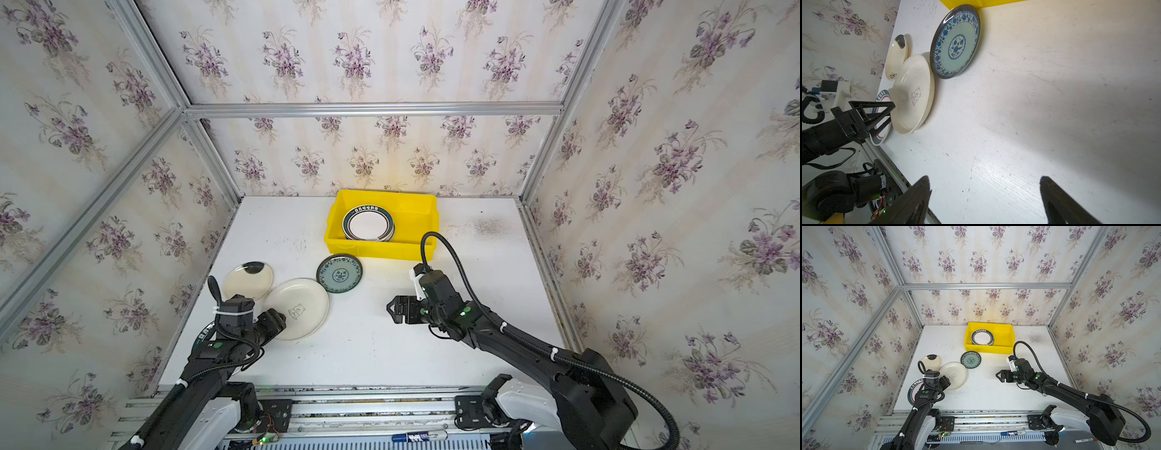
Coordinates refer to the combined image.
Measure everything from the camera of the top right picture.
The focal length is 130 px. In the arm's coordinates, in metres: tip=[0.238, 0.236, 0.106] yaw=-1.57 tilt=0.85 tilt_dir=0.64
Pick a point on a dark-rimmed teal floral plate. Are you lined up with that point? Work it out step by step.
Dark-rimmed teal floral plate: at (955, 42)
Where the gripper would land if lowered vertically: (1022, 161)
Offset right in the picture ≈ -0.134 m
Offset up in the picture ≈ 0.226 m
Picture right, in the arm's axes = (cos(yaw), sin(yaw)) = (cos(-1.57), sin(-1.57)) = (0.001, -1.000)
Picture up, in the arm's axes = (-sin(yaw), cos(yaw)) = (1.000, 0.001)
Move = offset right × picture right + offset up × picture up = -0.134 × (0.001, -1.000) + 0.226 × (1.000, 0.001) = (0.226, 0.134) m
Target = tip + move = (0.238, 0.236) + (0.226, 0.134) = (0.464, 0.370) m
Length of the move = √(0.226² + 0.134²) = 0.263 m
Lined up (within 0.02 m)? 0.263 ≥ 0.02, so no
